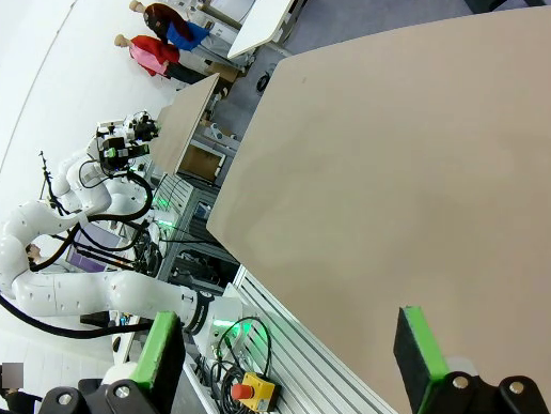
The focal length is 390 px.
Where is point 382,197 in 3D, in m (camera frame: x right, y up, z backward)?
(0.168, 0.015, -0.593)

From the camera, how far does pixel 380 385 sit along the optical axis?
46.1 centimetres

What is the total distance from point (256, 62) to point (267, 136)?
395.8 centimetres

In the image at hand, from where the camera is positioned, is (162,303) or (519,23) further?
(162,303)

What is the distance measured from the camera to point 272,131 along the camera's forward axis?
3.439 ft

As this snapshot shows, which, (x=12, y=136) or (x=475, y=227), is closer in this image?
(x=475, y=227)

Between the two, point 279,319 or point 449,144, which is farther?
point 279,319

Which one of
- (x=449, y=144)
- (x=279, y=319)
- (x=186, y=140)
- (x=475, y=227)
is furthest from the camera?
(x=186, y=140)

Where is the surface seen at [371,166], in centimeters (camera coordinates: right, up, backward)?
(16.2, 6.9, -64.6)

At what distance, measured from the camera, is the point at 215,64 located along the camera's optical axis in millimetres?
5012

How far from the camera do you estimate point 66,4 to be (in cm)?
407.5

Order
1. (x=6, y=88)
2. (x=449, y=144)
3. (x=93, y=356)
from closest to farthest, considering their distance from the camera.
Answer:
(x=449, y=144) < (x=93, y=356) < (x=6, y=88)

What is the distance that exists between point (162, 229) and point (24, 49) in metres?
3.769

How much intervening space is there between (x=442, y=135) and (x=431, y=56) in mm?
172

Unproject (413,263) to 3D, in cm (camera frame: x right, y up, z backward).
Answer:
(18.5, -7.5, -49.6)

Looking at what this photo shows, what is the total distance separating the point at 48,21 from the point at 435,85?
5.154 metres

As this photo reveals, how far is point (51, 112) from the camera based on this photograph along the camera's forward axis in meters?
4.308

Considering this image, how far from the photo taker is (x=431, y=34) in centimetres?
61.8

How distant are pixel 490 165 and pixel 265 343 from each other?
0.713m

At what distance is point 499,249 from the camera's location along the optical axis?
0.394 m

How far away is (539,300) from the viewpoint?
33.0 centimetres

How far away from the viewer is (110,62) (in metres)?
4.610

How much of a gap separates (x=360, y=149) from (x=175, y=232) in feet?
5.075
